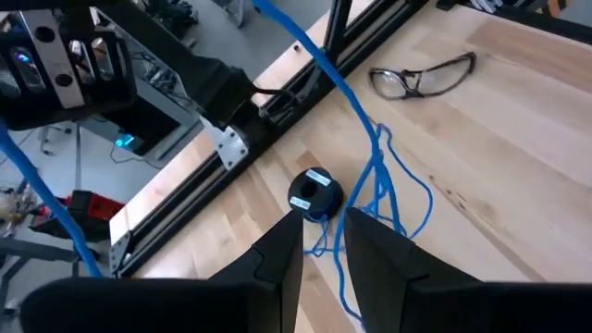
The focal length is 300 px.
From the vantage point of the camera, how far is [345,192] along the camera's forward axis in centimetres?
40.5

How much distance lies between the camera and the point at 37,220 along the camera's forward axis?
5.962 feet

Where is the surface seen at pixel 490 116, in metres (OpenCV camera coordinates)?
(0.228, -0.062, 0.350)

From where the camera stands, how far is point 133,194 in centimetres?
211.9

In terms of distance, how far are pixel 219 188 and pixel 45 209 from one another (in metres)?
1.932

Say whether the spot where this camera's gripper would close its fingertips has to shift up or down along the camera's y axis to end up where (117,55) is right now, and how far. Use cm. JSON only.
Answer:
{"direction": "up", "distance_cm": 7.5}

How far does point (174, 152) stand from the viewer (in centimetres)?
207.5

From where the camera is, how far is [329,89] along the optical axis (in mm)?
496

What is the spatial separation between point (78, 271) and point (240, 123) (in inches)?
89.10

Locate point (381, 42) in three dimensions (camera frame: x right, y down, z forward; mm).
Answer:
(136, -205, 483)

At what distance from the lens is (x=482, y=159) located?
334mm

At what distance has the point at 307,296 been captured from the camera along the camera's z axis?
36.8 cm

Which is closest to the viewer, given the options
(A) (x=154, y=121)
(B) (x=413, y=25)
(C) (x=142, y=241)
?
(B) (x=413, y=25)

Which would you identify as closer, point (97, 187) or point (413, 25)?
point (413, 25)

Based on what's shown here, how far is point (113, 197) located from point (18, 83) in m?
2.487

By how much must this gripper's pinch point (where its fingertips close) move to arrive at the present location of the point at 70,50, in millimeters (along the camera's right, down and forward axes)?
(-113, -73, 25)

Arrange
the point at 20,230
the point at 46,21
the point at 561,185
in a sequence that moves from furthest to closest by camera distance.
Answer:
1. the point at 20,230
2. the point at 561,185
3. the point at 46,21

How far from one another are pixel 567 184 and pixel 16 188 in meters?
4.424

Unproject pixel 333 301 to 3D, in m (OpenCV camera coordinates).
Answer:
(0.042, 0.155, 0.350)

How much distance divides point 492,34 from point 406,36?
0.118 metres

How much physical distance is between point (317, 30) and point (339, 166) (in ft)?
0.999

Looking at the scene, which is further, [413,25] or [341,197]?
[413,25]

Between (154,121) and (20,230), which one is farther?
(20,230)

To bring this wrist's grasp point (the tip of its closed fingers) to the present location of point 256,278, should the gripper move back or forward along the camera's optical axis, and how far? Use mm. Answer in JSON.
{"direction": "back", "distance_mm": 51}

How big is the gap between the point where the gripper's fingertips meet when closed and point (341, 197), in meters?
0.297

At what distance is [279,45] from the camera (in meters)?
1.996

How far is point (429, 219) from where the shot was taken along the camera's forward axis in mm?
336
